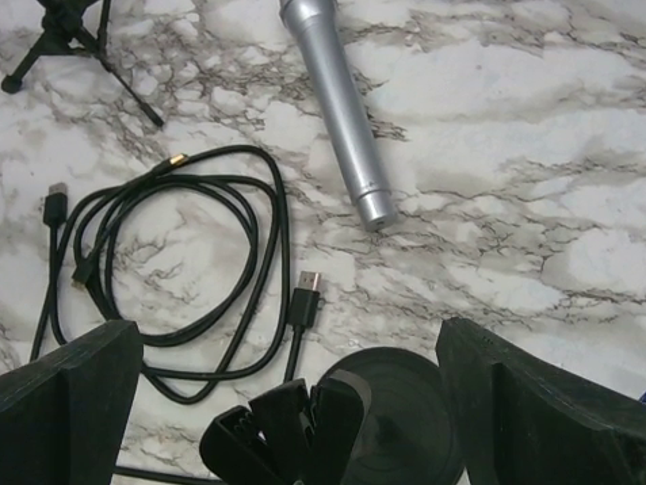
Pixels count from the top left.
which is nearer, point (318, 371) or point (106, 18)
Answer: Point (318, 371).
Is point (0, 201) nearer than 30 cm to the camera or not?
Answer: No.
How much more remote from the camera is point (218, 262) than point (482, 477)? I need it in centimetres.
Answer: About 31.0 cm.
